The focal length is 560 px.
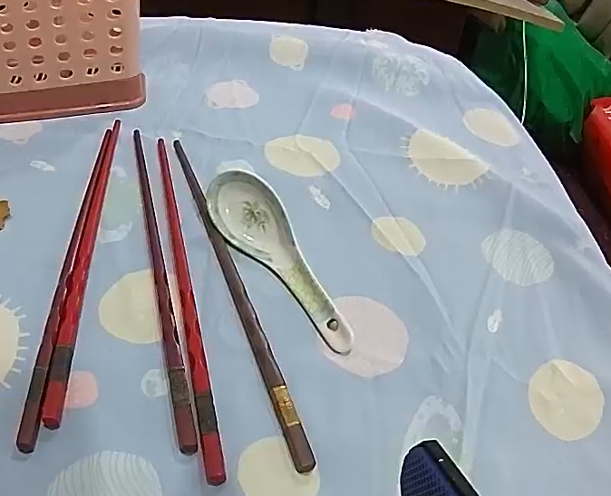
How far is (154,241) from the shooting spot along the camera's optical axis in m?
0.293

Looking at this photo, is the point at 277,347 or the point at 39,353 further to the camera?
the point at 277,347

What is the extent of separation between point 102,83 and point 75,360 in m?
0.231

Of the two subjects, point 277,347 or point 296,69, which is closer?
point 277,347

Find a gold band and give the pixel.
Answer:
(285, 405)

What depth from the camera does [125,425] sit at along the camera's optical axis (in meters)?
0.216

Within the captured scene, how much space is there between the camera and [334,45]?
481mm

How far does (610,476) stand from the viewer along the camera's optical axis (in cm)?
23.0

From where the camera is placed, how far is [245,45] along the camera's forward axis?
1.547 ft

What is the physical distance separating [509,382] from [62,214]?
10.28 inches

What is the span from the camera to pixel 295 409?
23.2 centimetres

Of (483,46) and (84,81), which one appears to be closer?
(84,81)

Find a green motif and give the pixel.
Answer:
(253, 211)

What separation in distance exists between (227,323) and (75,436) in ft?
0.296

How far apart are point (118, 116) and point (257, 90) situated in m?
0.114

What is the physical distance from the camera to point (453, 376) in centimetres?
26.1

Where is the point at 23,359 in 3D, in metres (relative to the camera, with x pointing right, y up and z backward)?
(-0.127, -0.050, -0.229)

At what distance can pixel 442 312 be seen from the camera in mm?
291

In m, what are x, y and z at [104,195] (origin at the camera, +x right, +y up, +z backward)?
(-0.118, 0.032, -0.319)
